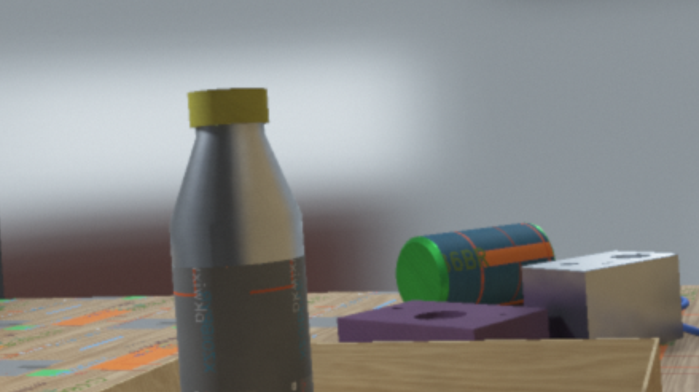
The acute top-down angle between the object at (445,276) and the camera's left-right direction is 33 degrees.
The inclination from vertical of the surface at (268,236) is 0 degrees.
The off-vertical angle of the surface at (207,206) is 21 degrees.
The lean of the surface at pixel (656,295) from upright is 0 degrees.
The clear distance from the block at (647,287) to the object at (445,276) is 124 mm.
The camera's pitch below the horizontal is 2 degrees.
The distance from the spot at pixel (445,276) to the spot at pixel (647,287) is 181 mm.
